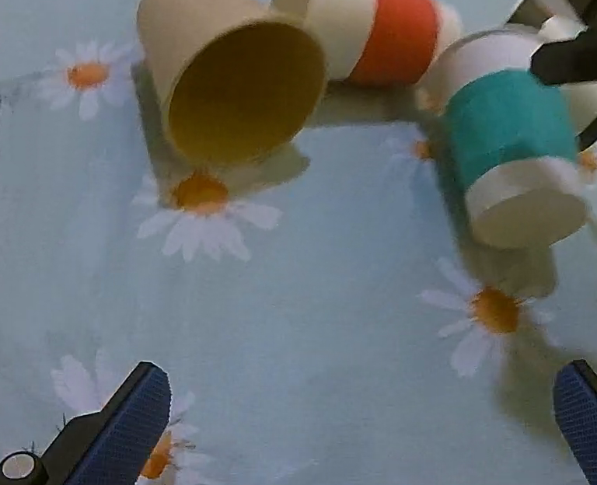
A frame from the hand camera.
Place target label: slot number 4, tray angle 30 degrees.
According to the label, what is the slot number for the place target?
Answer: The slot number for the place target is 4.
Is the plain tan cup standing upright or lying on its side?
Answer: Lying on its side
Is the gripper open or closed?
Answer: Open
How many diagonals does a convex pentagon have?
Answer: A convex pentagon has five diagonals.
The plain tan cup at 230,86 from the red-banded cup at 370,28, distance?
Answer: ~70mm.
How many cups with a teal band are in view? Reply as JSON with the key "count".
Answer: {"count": 1}
